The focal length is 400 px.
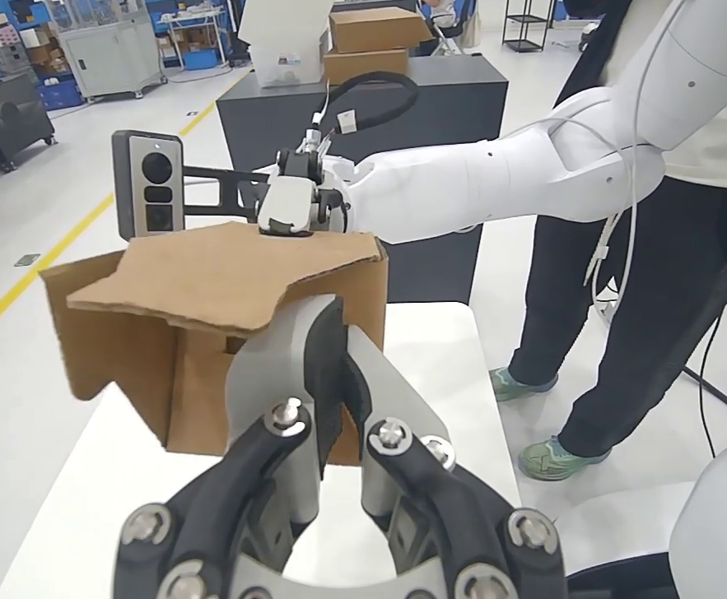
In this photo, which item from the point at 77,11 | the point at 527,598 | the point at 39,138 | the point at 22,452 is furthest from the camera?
the point at 77,11

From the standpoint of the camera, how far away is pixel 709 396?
1344 millimetres

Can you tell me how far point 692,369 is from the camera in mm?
1428

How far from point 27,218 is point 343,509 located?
3.29m

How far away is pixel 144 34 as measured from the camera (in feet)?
16.54

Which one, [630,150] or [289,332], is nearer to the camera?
[289,332]

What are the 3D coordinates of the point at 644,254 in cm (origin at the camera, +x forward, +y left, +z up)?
(71.2, -49.3, 7.9)

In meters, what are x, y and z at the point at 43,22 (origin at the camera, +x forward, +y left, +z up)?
(4.564, 3.928, 3.438)

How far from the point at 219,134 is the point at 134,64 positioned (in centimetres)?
243.2

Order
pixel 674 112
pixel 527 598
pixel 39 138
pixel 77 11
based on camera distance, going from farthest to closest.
pixel 77 11 > pixel 39 138 > pixel 674 112 > pixel 527 598

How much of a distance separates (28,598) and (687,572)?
0.66m

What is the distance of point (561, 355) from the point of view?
1180 millimetres

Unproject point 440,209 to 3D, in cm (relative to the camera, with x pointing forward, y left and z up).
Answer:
(38.6, -7.3, 8.5)

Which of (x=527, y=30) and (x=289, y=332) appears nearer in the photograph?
(x=289, y=332)

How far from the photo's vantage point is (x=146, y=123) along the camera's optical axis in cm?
419.3

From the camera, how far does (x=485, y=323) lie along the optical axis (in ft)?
5.44

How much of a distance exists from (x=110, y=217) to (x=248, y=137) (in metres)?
1.97

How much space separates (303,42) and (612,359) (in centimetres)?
107.9

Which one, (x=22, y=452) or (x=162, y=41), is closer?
(x=22, y=452)

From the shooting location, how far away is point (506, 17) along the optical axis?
570.0 centimetres

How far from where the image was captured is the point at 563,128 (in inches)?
15.73

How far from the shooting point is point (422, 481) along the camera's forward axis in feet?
0.24

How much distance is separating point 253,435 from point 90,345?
0.06 m
